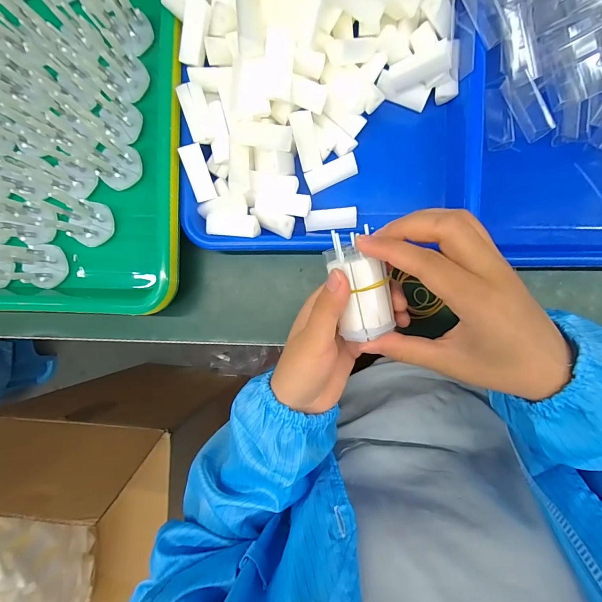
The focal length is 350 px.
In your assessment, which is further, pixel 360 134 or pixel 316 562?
pixel 360 134

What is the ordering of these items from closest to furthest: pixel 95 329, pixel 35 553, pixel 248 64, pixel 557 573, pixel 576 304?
1. pixel 557 573
2. pixel 248 64
3. pixel 576 304
4. pixel 95 329
5. pixel 35 553

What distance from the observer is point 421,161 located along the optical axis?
31.5cm

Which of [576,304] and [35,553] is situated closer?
[576,304]

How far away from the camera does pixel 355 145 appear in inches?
12.33

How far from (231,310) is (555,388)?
25.7 centimetres

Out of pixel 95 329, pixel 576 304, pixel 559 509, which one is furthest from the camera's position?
pixel 95 329

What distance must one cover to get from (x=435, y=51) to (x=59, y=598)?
760 mm

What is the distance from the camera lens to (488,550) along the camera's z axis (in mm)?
214

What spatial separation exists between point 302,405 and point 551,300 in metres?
0.24

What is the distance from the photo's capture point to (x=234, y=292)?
0.34 meters

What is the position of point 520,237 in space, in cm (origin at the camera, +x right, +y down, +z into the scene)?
(18.9, -5.4, 30.4)

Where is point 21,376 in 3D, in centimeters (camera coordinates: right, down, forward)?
(-78.8, 21.3, 99.7)

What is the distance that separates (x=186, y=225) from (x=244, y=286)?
0.07 metres

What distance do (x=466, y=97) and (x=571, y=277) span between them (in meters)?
0.18

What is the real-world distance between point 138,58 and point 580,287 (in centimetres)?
43.6

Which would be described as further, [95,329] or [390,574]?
[95,329]

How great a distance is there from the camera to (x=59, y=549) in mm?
489

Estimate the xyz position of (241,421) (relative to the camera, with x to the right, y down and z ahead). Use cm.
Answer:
(-4.5, 9.2, 27.0)

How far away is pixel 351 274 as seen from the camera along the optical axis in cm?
22.6

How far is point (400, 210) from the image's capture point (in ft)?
1.04

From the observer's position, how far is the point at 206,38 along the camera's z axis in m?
0.29

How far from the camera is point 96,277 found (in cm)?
33.1
